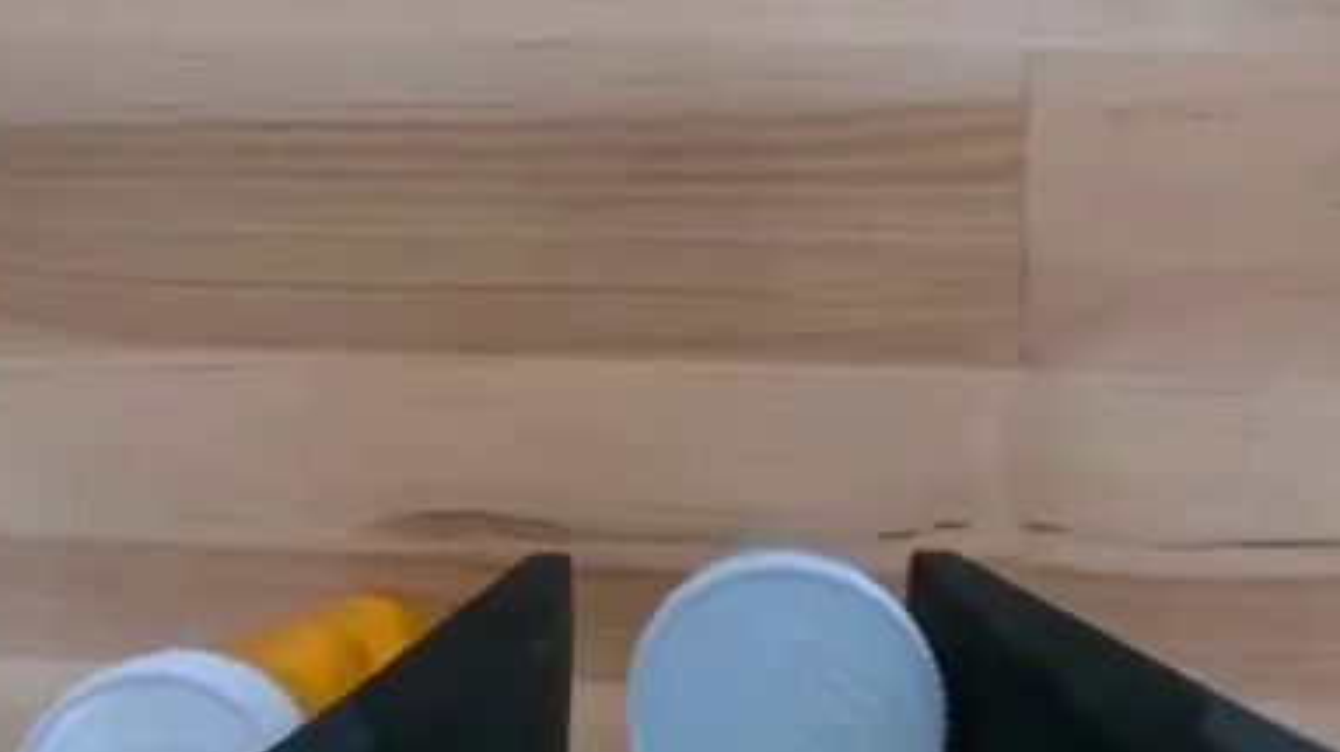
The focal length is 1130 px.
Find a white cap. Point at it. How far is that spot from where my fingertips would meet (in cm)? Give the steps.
Where the fingertips would meet: pixel (758, 593), depth: about 10.9 cm
White cap: pixel (785, 694), depth: about 8.6 cm
Ahead = object depth - fingertip depth = 8.6 - 10.9 = -2.3 cm
Right of the fingertips: about 0.0 cm
Down from the fingertips: about 0.4 cm
Total distance = sqrt(ahead^2 + right^2 + down^2) = sqrt((-2.3)^2 + 0.0^2 + 0.4^2) = 2.3 cm
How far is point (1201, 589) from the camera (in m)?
0.147
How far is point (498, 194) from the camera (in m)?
0.157
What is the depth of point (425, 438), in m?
0.156
